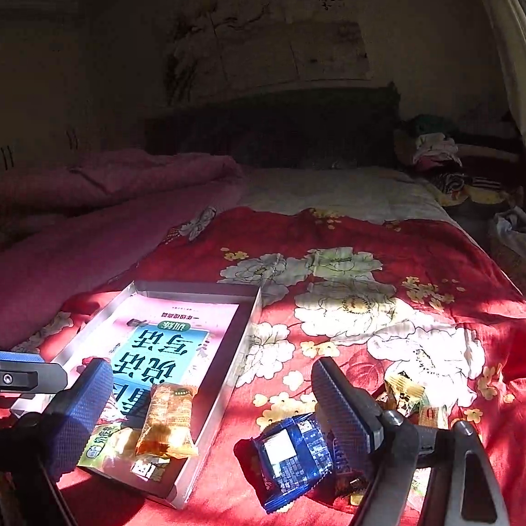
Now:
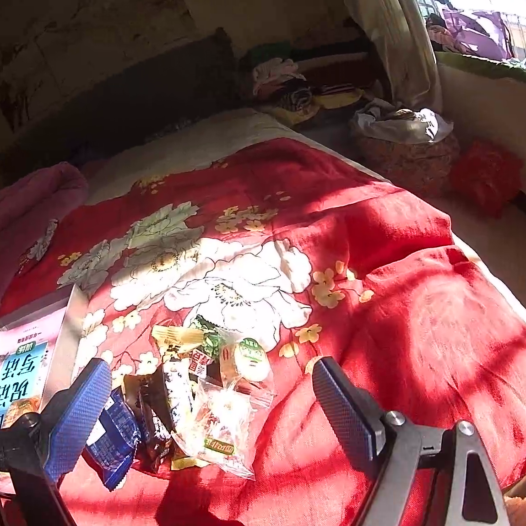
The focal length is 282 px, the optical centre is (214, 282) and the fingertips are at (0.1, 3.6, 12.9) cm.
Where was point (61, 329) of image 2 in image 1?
[237, 328]
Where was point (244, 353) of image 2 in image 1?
[443, 416]
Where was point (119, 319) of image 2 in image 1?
[309, 343]
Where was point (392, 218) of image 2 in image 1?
out of view
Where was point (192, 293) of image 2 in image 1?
[394, 348]
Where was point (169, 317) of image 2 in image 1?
[370, 362]
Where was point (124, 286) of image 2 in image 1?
[311, 312]
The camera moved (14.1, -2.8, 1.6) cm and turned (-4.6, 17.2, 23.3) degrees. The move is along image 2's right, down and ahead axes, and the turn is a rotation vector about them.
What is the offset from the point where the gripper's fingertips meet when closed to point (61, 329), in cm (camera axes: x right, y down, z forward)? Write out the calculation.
Same point in image 1: (237, 328)
Lens distortion: too large to triangulate
Estimated depth ≈ 30.0 cm
Right of the camera ≈ -18.4 cm
Down from the camera ≈ 5.7 cm
From the fingertips = (right, down, depth) − fingertips = (-18.4, 5.7, 30.0) − (0.1, 3.6, 12.9) = (-18.5, 2.1, 17.1) cm
Between the fingers? no
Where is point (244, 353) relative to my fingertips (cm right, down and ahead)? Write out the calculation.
Same point in image 1: (443, 416)
Lens distortion: too large to triangulate
Estimated depth ≈ 20.0 cm
Right of the camera = (x − centre x) × depth ÷ focal length = (244 − 214) × 20.0 ÷ 282 = 2.1 cm
Down from the camera = (y − centre y) × depth ÷ focal length = (353 − 282) × 20.0 ÷ 282 = 5.0 cm
From the fingertips = (right, down, depth) − fingertips = (2.1, 5.0, 20.0) − (0.1, 3.6, 12.9) = (2.0, 1.4, 7.1) cm
Between the fingers? no
